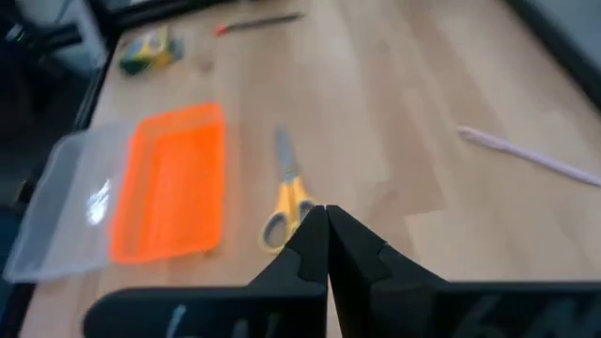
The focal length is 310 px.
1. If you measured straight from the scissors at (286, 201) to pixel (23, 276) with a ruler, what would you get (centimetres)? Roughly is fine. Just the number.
36
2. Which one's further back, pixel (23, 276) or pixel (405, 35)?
pixel (405, 35)
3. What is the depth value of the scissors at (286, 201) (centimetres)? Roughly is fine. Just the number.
37
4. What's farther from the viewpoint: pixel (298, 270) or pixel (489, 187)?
pixel (489, 187)
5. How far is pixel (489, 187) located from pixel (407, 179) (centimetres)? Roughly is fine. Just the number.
9
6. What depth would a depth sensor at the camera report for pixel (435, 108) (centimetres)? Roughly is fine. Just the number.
40
